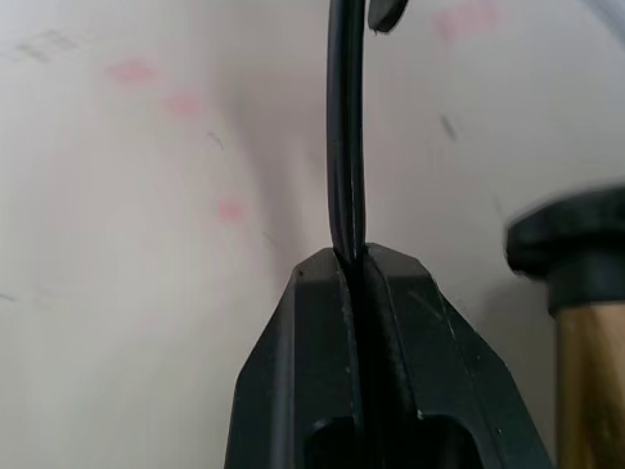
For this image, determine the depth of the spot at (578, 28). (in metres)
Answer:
Looks like 0.166m.
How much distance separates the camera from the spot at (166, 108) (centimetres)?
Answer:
Depth: 15.0cm.
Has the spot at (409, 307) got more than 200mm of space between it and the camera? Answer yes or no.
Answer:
no
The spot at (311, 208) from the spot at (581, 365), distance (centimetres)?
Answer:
Roughly 7.2cm in a straight line.
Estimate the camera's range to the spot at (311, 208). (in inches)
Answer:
5.4in from the camera.
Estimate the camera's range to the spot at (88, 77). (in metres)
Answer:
About 0.156m from the camera.
